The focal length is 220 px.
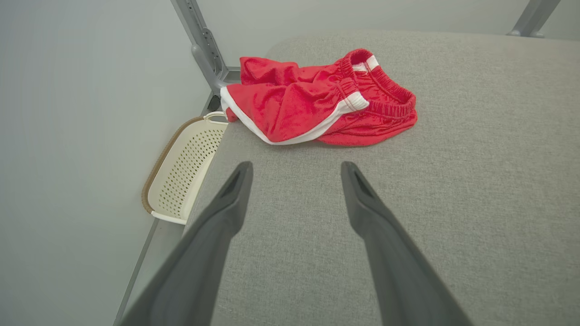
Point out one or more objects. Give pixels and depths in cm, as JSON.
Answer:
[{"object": "basket", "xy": [181, 176], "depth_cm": 62.6}]

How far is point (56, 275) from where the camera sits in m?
0.347

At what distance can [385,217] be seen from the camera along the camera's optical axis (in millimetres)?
74

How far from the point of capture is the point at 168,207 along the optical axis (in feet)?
1.865

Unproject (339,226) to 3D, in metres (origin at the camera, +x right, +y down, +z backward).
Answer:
(0.052, 0.073, -0.228)

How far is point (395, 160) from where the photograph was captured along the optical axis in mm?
253

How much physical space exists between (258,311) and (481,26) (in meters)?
0.872

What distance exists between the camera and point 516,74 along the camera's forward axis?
0.978 feet

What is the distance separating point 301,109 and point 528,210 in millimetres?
256

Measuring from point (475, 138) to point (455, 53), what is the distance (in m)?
0.179

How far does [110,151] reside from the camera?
445 millimetres

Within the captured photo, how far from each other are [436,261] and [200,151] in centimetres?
64.0

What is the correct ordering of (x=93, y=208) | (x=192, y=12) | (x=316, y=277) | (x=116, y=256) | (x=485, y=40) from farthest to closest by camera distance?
1. (x=192, y=12)
2. (x=116, y=256)
3. (x=93, y=208)
4. (x=485, y=40)
5. (x=316, y=277)

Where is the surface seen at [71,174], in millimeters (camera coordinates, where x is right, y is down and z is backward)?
(-383, 34, -372)

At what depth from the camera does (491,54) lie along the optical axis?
13.08 inches

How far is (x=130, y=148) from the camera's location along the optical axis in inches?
19.41

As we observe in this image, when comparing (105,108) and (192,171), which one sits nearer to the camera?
(105,108)

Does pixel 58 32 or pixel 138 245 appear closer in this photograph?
pixel 58 32
